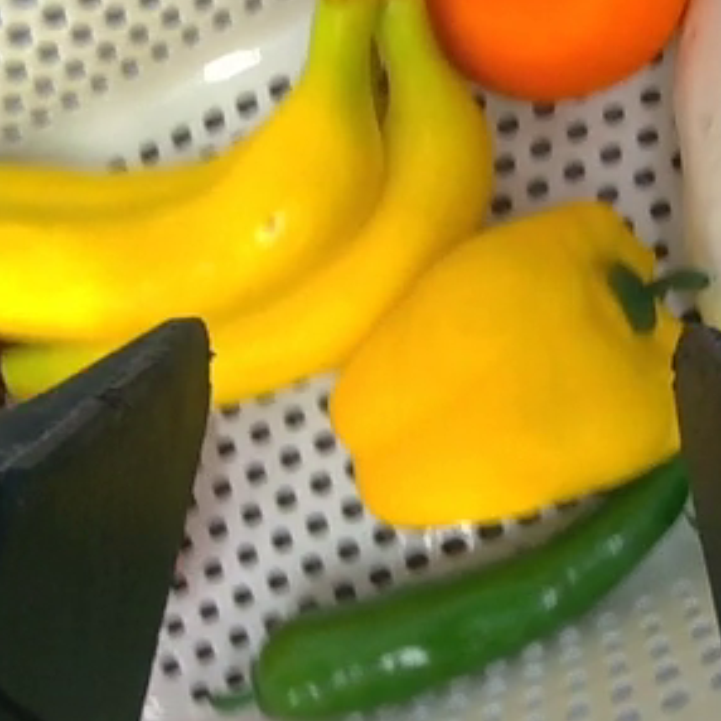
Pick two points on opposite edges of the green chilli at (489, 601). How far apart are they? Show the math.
True size ≈ 12.2 cm
Opposite edges: (255, 700), (674, 524)
Size in the image = √((674 - 255)² + (700 - 524)²) = 454 px
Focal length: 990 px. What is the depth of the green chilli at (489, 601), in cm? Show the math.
Distance from the camera = focal length × true size / size in the image = 990 × 12.2 / 454 = 26.6 cm
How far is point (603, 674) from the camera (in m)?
0.237
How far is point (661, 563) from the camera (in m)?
0.271
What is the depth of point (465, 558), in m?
0.283
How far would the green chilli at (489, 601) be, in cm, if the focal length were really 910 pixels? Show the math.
Distance from the camera = focal length × true size / size in the image = 910 × 12.2 / 454 = 24.5 cm
